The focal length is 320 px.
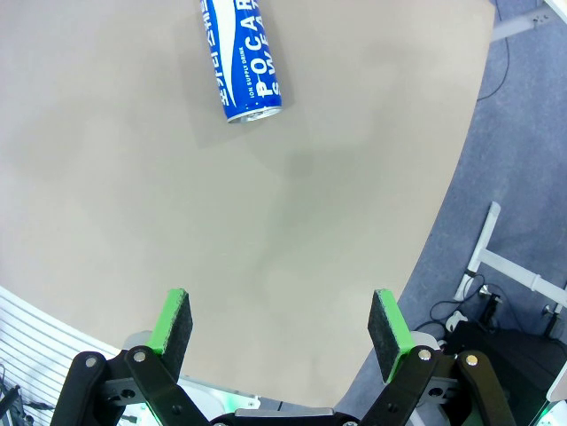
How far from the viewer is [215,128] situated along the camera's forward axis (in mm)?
304

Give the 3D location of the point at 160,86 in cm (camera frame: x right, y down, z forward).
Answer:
(-12.4, -13.3, 29.0)

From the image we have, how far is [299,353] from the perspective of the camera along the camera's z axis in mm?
364

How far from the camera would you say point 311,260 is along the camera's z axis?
0.341 metres

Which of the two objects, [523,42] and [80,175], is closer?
[80,175]

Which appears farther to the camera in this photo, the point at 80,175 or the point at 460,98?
the point at 460,98

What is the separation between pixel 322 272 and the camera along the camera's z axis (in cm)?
34.6

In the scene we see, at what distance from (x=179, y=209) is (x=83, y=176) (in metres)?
0.115

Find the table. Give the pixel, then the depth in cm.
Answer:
(354,177), 32.9 cm

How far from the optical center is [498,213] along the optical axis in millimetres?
1270

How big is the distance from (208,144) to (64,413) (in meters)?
0.277

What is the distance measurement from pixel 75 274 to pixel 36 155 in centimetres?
14.5

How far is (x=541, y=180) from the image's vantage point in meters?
1.298

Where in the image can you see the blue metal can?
[241,58]

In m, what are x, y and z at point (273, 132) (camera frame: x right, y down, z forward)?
(-0.011, -0.085, 0.311)

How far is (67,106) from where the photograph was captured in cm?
28.0

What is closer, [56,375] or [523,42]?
[56,375]

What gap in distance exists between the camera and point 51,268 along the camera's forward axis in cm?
31.2

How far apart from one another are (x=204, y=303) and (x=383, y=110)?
11.19 inches
